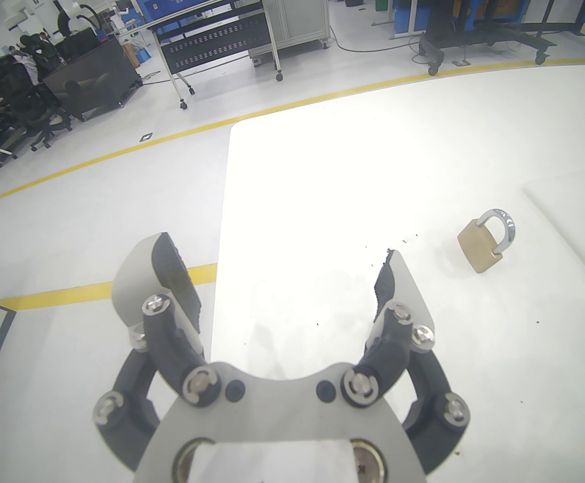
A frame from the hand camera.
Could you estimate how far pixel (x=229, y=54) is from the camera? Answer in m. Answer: 2.14 m
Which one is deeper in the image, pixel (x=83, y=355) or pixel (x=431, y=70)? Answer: Pixel (x=431, y=70)
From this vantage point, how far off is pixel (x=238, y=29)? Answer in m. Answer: 2.00 m
